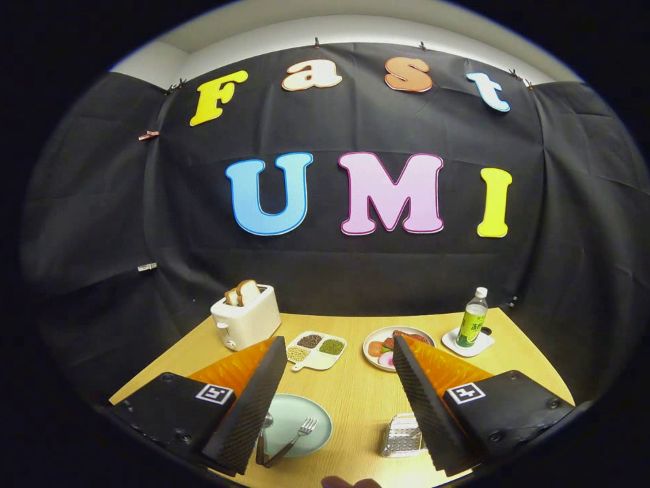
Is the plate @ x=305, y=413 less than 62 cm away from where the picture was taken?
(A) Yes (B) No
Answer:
A
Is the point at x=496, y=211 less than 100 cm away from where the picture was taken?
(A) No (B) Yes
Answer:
B
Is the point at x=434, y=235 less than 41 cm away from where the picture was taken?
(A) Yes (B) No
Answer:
B
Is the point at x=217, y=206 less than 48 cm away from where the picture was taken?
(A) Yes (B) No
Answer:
B
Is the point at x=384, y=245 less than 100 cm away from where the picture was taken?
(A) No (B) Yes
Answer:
B
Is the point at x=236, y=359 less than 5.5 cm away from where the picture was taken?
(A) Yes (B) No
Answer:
B
